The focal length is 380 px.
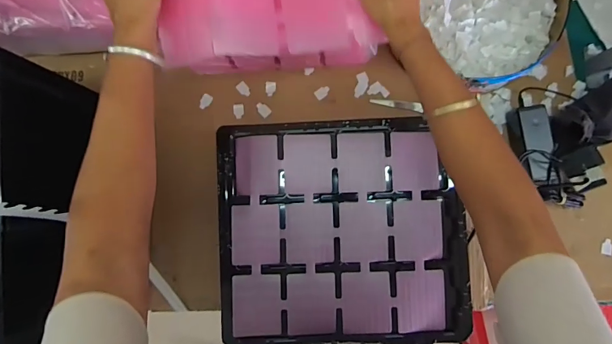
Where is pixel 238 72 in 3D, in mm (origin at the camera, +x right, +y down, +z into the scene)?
(-123, -184, 705)

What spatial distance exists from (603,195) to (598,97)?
172 millimetres

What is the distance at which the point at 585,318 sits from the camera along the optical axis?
26.4 cm

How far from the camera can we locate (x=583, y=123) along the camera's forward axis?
580 mm

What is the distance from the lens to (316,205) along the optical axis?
1.887 ft

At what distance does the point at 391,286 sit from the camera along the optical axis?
0.558m

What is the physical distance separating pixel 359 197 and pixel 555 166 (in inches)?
13.57

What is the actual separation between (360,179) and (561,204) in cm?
37.1

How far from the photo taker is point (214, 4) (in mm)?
429

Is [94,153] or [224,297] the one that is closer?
[94,153]

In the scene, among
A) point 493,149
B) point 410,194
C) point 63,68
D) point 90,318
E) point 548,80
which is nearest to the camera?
point 90,318

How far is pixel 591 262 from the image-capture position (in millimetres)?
651

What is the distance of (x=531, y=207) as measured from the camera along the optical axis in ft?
1.118

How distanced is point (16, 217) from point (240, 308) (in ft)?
0.983

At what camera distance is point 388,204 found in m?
0.568

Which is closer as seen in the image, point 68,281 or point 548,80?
point 68,281

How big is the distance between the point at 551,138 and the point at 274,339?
54.9 cm

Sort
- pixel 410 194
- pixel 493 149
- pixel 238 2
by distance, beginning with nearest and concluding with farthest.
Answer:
pixel 493 149
pixel 238 2
pixel 410 194

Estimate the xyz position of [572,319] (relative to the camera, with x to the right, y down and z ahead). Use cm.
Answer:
(19.1, 10.6, 26.2)

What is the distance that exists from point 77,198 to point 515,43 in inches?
26.85

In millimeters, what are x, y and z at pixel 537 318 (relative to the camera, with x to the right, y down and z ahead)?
(172, 109, 271)

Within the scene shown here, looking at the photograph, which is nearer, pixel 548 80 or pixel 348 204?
pixel 348 204

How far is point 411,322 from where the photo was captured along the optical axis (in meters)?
0.552
